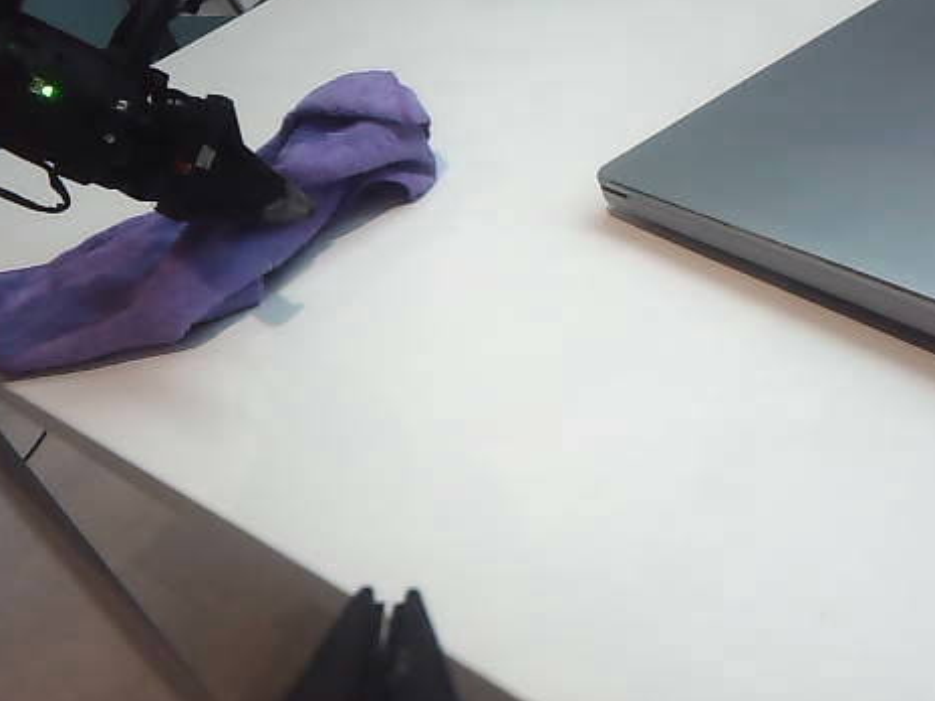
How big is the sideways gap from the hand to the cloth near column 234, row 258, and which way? Left: 12.1 cm.
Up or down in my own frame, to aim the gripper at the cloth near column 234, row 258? Down.
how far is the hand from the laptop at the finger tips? 31.2 cm.
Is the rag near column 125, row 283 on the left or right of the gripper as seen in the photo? Left.
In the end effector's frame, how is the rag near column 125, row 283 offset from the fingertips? Left: 19.0 cm, down: 18.6 cm, forward: 35.8 cm.
